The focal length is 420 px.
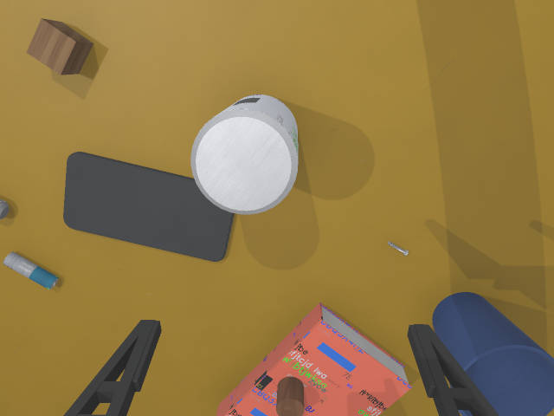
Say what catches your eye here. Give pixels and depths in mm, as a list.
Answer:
- can (247, 155): 252 mm
- cube (59, 47): 325 mm
- cylinder (290, 397): 390 mm
- book (324, 371): 412 mm
- phone (144, 207): 388 mm
- bolt (398, 248): 395 mm

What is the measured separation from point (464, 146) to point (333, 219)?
13.0 cm

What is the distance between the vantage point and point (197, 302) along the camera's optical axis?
429mm

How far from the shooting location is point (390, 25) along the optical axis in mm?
336

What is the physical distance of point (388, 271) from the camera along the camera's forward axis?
40.7cm

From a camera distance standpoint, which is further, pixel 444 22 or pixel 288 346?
pixel 288 346

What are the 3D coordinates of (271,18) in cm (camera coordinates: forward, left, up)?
(33.8, 0.5, 15.2)

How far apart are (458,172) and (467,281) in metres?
0.11

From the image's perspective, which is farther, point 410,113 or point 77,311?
point 77,311

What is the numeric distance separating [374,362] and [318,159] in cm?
20.3

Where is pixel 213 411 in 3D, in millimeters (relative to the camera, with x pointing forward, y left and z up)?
(474, 72, -229)

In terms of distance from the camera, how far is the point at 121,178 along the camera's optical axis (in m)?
0.38

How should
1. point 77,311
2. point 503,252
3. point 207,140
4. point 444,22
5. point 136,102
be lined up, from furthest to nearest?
point 77,311, point 503,252, point 136,102, point 444,22, point 207,140

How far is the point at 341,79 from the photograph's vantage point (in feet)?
1.15

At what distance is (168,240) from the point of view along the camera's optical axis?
398 millimetres

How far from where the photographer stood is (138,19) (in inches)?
13.50

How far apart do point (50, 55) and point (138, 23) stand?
0.07 meters

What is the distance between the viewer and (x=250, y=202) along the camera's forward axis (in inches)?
10.28
